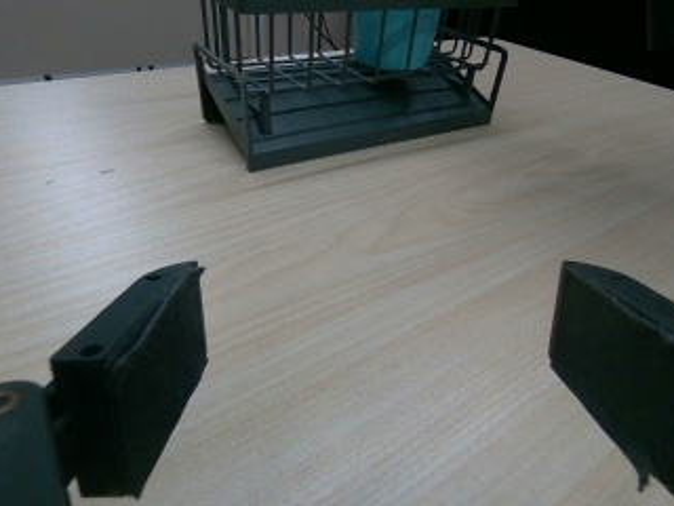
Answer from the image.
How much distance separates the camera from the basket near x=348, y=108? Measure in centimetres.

35.6

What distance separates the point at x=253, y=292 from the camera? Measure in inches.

8.6

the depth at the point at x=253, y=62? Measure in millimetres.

368

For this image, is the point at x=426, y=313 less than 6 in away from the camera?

No.

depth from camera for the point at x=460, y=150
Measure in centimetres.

36.7

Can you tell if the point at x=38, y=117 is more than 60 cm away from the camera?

No.

